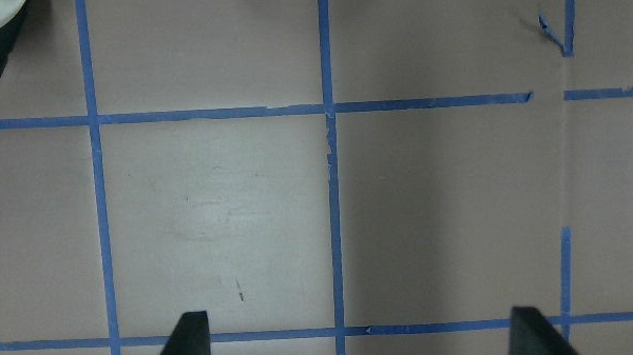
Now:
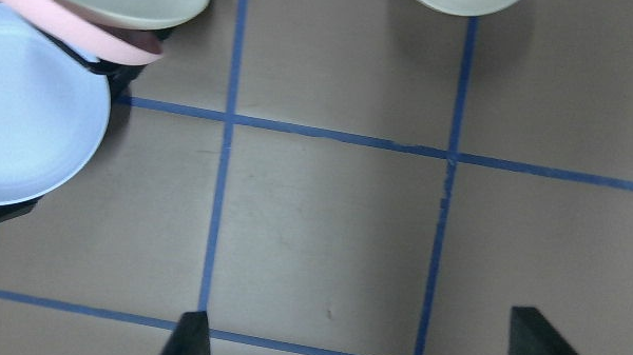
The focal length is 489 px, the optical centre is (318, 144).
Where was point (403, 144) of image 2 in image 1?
[276, 108]
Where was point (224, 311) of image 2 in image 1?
[133, 316]
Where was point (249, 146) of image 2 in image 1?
[120, 145]
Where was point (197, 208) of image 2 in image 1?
[83, 218]
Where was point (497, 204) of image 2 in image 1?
[386, 148]
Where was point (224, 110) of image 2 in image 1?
[86, 113]
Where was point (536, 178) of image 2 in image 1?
[420, 112]
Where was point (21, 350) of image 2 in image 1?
out of view
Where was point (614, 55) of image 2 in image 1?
out of view
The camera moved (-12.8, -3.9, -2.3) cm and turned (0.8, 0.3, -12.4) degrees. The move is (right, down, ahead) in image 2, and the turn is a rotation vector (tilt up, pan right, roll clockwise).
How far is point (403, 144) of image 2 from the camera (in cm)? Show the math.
Match in image 1: (276, 108)
Lens distortion: small
With the camera's turn undone = (276, 108) rotated by (-0.8, -0.3, 12.4) degrees = (281, 106)
Disparity in x = 281 - 403 = -122 px
Pixels from centre = 281 - 318 = -37 px
Depth = (focal length * move right - pixels from centre * move ahead) / disparity = (489 * (-12.8) - (-37) * (-2.3)) / (-122) = (-6259.2 - 85.1) / (-122) = -6344.3 / (-122) = 52.0 cm
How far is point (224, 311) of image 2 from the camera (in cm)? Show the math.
Match in image 1: (133, 316)
Lens distortion: small
With the camera's turn undone = (133, 316) rotated by (-0.8, -0.3, 12.4) degrees = (96, 280)
Disparity in x = 96 - 224 = -128 px
Pixels from centre = 96 - 318 = -222 px
Depth = (focal length * move right - pixels from centre * move ahead) / disparity = (489 * (-12.8) - (-222) * (-2.3)) / (-128) = (-6259.2 - 510.6) / (-128) = -6769.8 / (-128) = 52.9 cm
